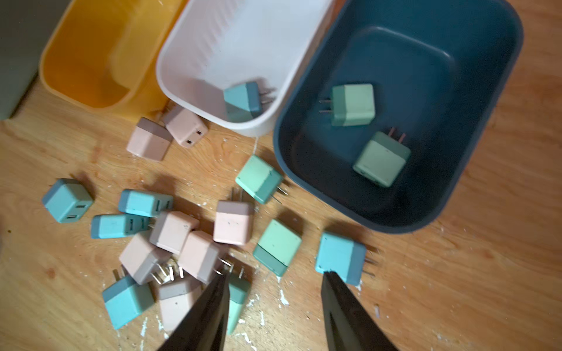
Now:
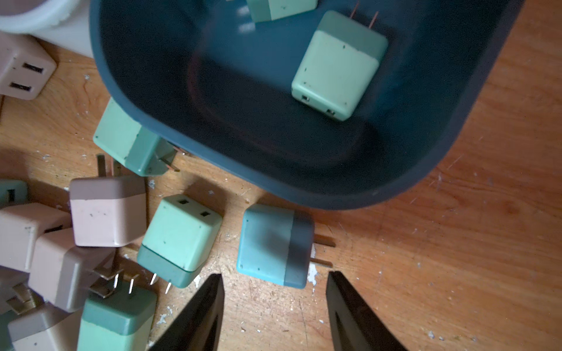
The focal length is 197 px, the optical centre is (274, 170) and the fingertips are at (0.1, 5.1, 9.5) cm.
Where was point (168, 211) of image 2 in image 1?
[276, 226]
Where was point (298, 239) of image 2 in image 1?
[356, 254]
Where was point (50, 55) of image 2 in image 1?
[206, 125]
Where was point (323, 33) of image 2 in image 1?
[375, 142]
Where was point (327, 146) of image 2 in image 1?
[372, 200]
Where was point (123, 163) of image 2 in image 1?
[253, 194]
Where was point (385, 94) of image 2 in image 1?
[408, 176]
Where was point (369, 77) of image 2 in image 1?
[400, 168]
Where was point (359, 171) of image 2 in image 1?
[394, 218]
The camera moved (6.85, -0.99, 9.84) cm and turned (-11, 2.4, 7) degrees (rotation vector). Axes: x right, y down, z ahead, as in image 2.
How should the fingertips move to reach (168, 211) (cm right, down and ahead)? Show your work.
Match in image 1: (276, 226)
Lens distortion: small
Corrected for the turn = (276, 226) rotated by (11, -2.4, -7) degrees = (272, 187)
Shift in x = 272 - 168 = 104 px
Pixels from centre = 272 - 274 = -2 px
Depth = (focal length * move right - pixels from centre * move ahead) / shift = (197 * 6.85 - (-2) * 9.84) / 104 = (1349.45 - (-19.68)) / 104 = 1369.13 / 104 = 13.2 cm
Right of the camera ~ -7.1 cm
Down from the camera ~ 2.5 cm
From the fingertips = (right, down, depth) - fingertips = (-7.1, 2.5, 13.2) - (0.1, 5.1, 9.5) = (-7.2, -2.6, 3.7) cm
Between the fingers? no
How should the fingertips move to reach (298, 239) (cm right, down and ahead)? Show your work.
Match in image 1: (356, 254)
Lens distortion: small
Corrected for the turn = (356, 254) rotated by (11, -2.4, -7) degrees = (349, 202)
Shift in x = 349 - 298 = 51 px
Pixels from centre = 349 - 274 = 75 px
Depth = (focal length * move right - pixels from centre * move ahead) / shift = (197 * 6.85 - 75 * 9.84) / 51 = (1349.45 - 738) / 51 = 611.45 / 51 = 12.0 cm
Right of the camera ~ 1.5 cm
Down from the camera ~ 3.9 cm
From the fingertips = (right, down, depth) - fingertips = (1.5, 3.9, 12.0) - (0.1, 5.1, 9.5) = (1.4, -1.2, 2.5) cm
Between the fingers? no
